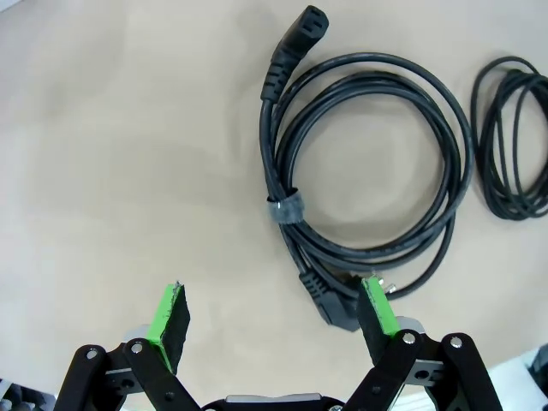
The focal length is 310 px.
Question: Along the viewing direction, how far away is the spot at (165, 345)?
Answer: Depth: 10.1 centimeters.

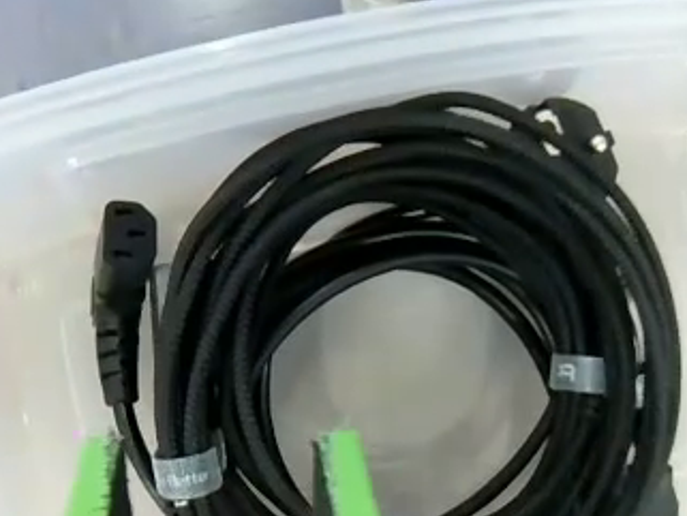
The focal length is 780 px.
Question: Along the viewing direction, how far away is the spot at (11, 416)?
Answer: Depth: 25.3 centimeters.

